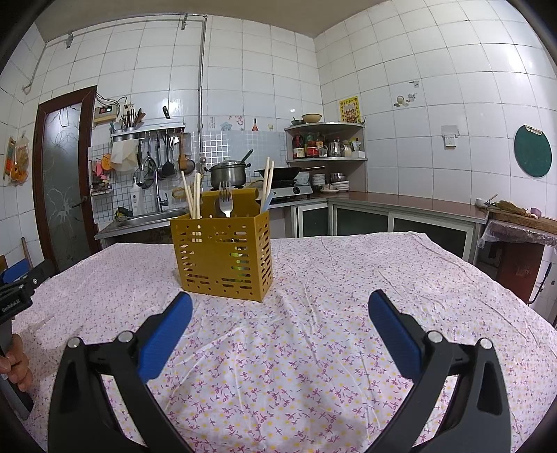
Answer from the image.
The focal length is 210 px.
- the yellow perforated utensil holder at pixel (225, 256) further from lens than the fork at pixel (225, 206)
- no
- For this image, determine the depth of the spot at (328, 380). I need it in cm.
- roughly 16.4cm
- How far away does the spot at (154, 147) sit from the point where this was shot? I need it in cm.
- roughly 131.7cm
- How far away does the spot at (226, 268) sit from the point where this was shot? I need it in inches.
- roughly 12.5in
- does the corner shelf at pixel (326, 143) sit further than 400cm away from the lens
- no
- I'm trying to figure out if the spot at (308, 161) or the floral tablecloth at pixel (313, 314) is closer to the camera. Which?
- the floral tablecloth at pixel (313, 314)
